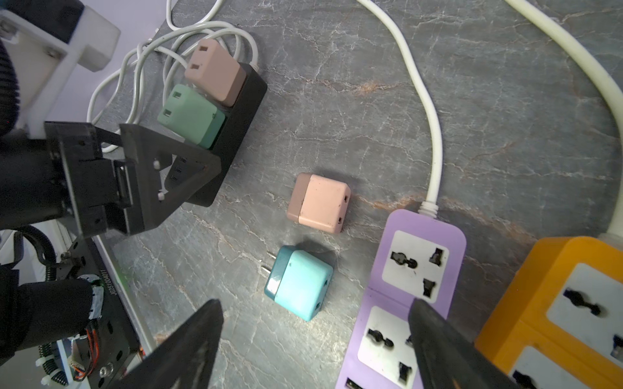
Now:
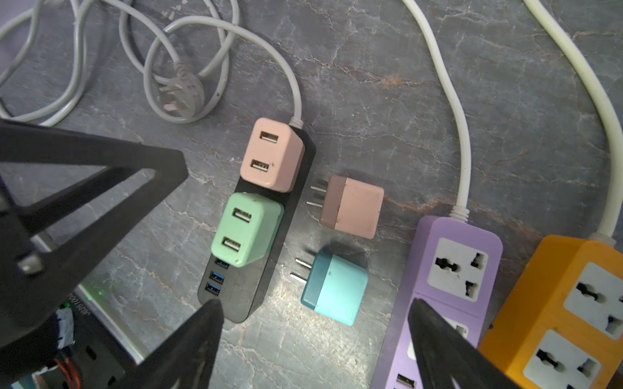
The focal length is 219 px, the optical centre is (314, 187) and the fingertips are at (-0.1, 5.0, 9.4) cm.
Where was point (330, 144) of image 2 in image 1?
[309, 148]
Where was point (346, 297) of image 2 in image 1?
[304, 290]
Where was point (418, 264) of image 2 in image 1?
[374, 259]
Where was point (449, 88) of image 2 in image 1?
[419, 86]
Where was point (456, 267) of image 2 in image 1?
[414, 264]
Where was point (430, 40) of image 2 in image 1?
[401, 45]
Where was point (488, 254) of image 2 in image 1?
[449, 250]
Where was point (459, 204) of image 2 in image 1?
[429, 200]
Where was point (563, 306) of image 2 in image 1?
[546, 317]
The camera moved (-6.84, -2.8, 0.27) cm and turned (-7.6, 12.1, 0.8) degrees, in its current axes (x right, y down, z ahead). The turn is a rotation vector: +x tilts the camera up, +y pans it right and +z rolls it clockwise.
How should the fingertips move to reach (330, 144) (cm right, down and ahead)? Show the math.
In image 1: (309, 148)
Lens distortion: small
Without the rotation = (309, 148) rotated by (7.6, -12.1, -0.8) degrees = (260, 116)
Shift in x = 260 - 330 = -70 px
Pixels from centre = 260 - 314 = -54 px
Depth = (focal length * move right - pixels from centre * move ahead) / shift = (219 * (-6.84) - (-54) * 0.27) / (-70) = (-1497.96 - (-14.58)) / (-70) = -1483.38 / (-70) = 21.2 cm
Right of the camera: about 1.5 cm
Down from the camera: about -3.9 cm
From the fingertips = (right, down, depth) - fingertips = (1.5, -3.9, 21.2) - (-0.1, 5.0, 9.4) = (1.6, -8.9, 11.8) cm
Between the fingers? no
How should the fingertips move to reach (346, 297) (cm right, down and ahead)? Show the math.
In image 1: (304, 290)
Lens distortion: small
Without the rotation = (304, 290) rotated by (7.6, -12.1, -0.8) degrees = (259, 259)
Shift in x = 259 - 346 = -87 px
Pixels from centre = 259 - 314 = -55 px
Depth = (focal length * move right - pixels from centre * move ahead) / shift = (219 * (-6.84) - (-55) * 0.27) / (-87) = (-1497.96 - (-14.85)) / (-87) = -1483.11 / (-87) = 17.0 cm
Right of the camera: about 2.5 cm
Down from the camera: about 8.1 cm
From the fingertips = (right, down, depth) - fingertips = (2.5, 8.1, 17.0) - (-0.1, 5.0, 9.4) = (2.6, 3.1, 7.6) cm
Between the fingers? no
